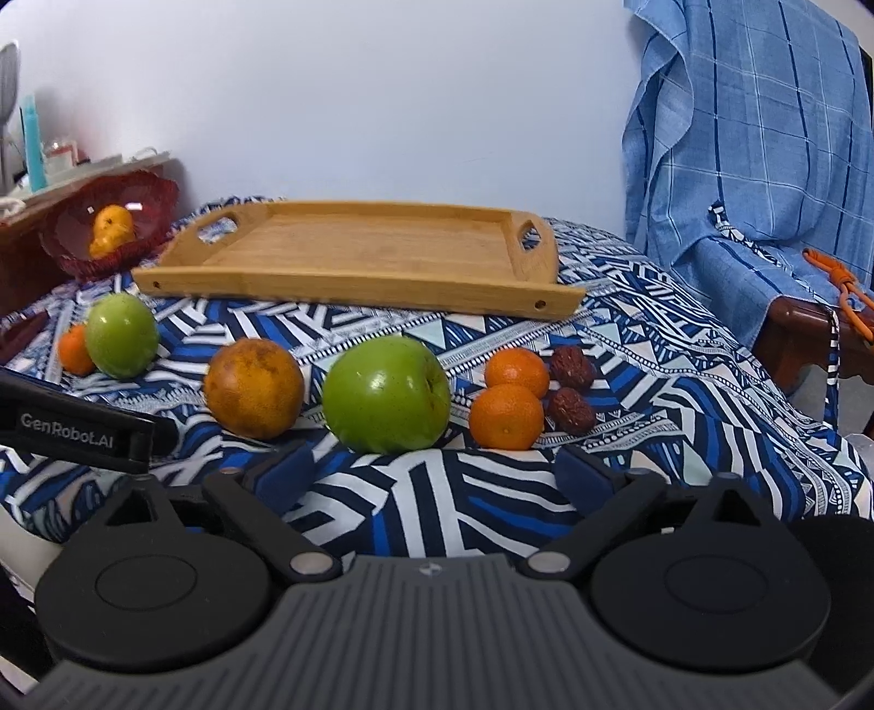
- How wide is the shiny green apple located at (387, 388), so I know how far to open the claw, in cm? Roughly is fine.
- Roughly 6 centimeters.
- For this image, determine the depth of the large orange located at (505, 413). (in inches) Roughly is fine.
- Looks like 7 inches.
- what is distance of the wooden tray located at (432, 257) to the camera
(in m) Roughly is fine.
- Roughly 0.37 meters from the viewpoint.
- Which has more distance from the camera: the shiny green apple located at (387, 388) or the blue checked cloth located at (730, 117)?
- The blue checked cloth is farther.
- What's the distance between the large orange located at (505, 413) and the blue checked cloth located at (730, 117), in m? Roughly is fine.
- About 0.74 meters.
